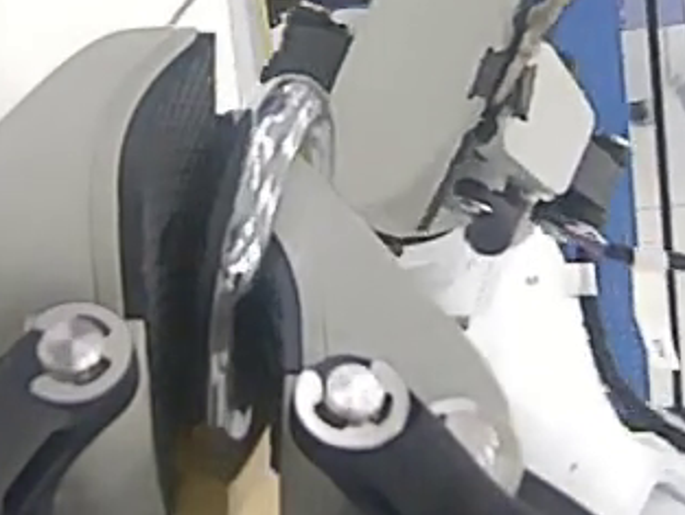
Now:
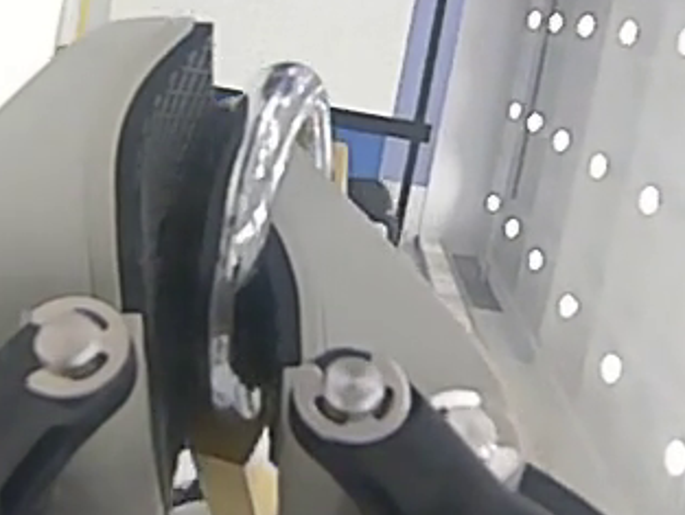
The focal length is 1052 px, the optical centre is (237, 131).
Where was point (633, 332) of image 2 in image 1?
out of view
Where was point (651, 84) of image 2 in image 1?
out of view
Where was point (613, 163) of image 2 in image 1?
out of view
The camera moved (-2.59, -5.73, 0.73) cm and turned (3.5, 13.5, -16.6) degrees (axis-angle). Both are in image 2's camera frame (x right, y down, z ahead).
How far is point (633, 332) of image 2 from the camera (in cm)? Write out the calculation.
Same point in image 1: out of view, so can't triangulate
Depth by eye ≈ 1048.8 cm
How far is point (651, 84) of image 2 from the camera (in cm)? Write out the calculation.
Same point in image 1: out of view, so can't triangulate
Depth by eye ≈ 1075.8 cm
